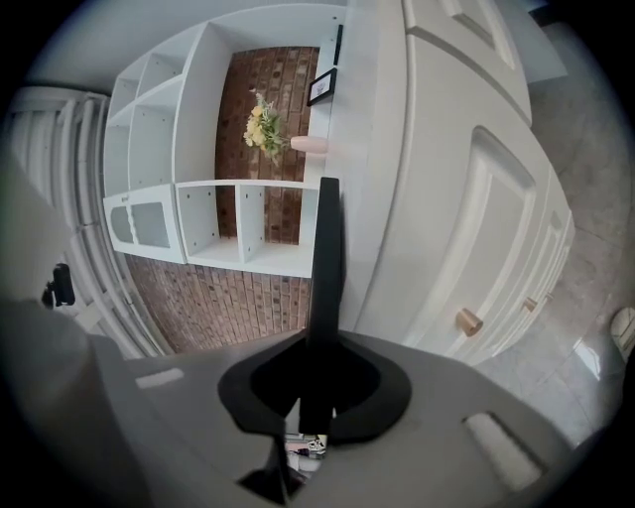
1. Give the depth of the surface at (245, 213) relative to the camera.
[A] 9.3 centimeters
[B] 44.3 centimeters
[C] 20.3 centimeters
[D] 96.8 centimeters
B
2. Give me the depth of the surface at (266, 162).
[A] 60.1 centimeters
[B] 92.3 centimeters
A
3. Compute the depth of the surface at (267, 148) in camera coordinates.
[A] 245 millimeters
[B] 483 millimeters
B
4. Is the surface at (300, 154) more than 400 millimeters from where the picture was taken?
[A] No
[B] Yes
B
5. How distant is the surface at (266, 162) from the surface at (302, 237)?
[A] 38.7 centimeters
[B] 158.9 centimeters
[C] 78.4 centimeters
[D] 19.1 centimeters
A
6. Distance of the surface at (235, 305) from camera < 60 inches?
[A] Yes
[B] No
A
